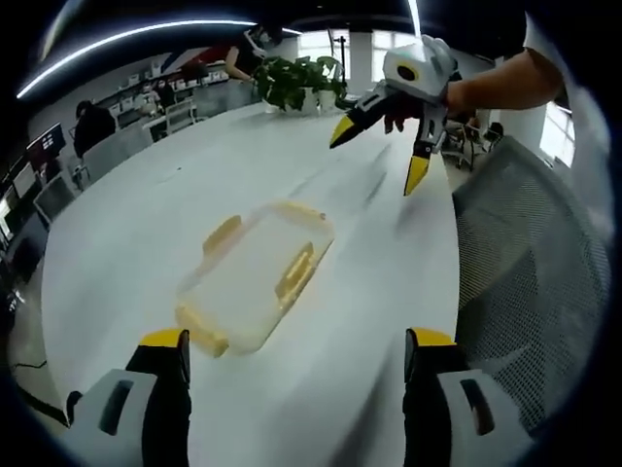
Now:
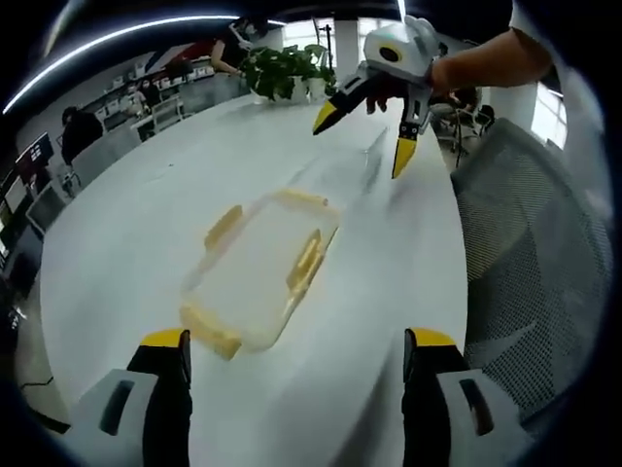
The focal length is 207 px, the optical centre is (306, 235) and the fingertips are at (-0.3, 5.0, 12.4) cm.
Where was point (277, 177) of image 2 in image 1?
[280, 188]
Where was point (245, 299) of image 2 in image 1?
[237, 304]
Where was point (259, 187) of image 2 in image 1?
[261, 197]
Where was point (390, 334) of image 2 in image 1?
[386, 339]
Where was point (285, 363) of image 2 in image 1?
[274, 366]
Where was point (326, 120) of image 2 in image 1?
[342, 134]
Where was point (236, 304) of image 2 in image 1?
[228, 308]
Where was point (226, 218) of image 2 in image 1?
[225, 226]
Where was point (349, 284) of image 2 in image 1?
[338, 296]
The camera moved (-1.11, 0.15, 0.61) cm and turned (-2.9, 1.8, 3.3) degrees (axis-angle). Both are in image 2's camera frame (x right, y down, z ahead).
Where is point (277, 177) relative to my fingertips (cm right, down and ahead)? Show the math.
Match in image 1: (280, 188)
Lens distortion: small
Without the rotation = (280, 188) rotated by (2.9, -1.8, -3.3) degrees = (270, 178)
Parallax in x = 270 − 277 = -7 px, too small to triangulate
Estimated depth ≈ 30.2 cm
Right of the camera ≈ -4.4 cm
Down from the camera ≈ -8.7 cm
From the fingertips = (right, down, depth) − fingertips = (-4.4, -8.7, 30.2) − (-0.3, 5.0, 12.4) = (-4.1, -13.7, 17.8) cm
Would the fingertips close on that exact spot? no
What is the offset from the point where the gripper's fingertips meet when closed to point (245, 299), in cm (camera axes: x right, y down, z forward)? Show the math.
Match in image 1: (237, 304)
Lens distortion: too large to triangulate
Estimated depth ≈ 16.9 cm
Right of the camera ≈ -5.4 cm
Down from the camera ≈ 5.6 cm
From the fingertips = (right, down, depth) − fingertips = (-5.4, 5.6, 16.9) − (-0.3, 5.0, 12.4) = (-5.1, 0.6, 4.5) cm
Would the fingertips close on that exact spot? no
